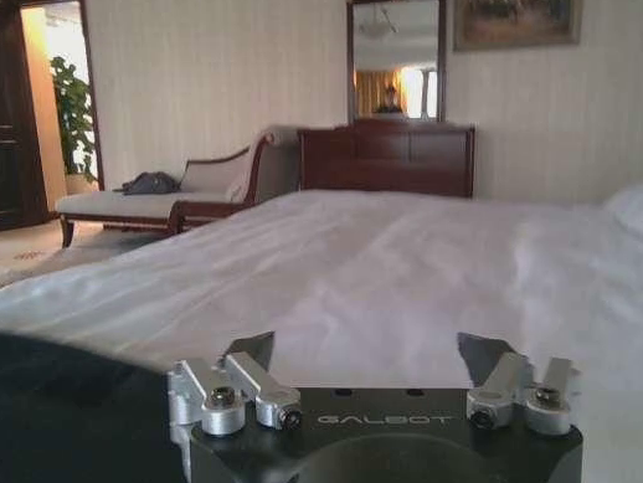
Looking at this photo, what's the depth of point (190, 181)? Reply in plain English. From the lens, point (190, 181) is about 4.06 metres away.
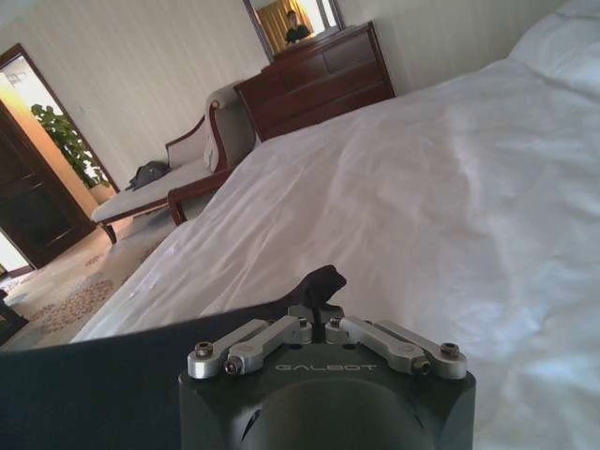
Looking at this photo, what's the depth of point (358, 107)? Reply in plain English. From the lens, point (358, 107) is about 2.83 metres away.
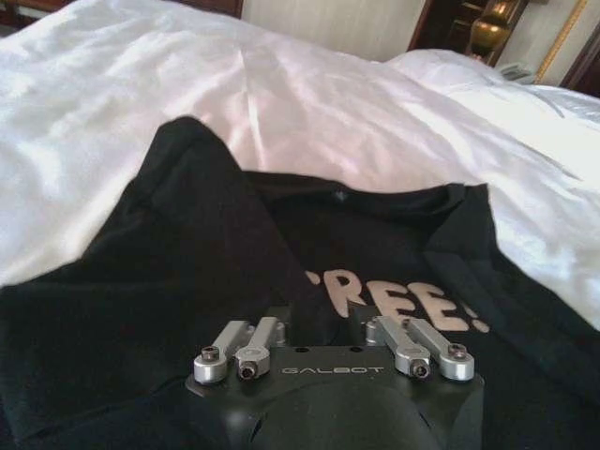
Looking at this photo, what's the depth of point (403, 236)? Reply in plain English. From the lens, point (403, 236) is about 0.36 metres away.
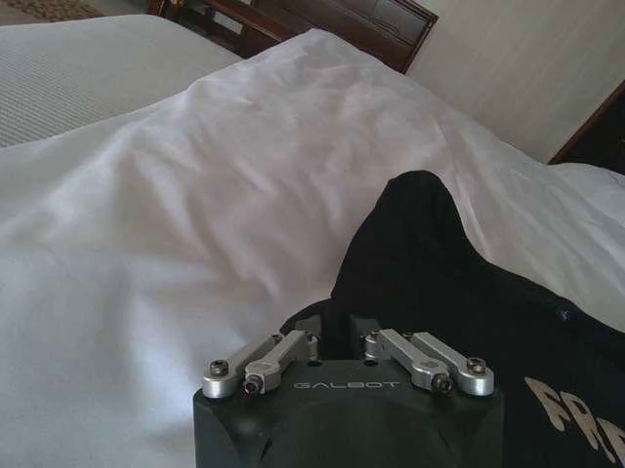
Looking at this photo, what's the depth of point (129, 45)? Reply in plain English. From the lens, point (129, 45) is about 0.92 metres away.
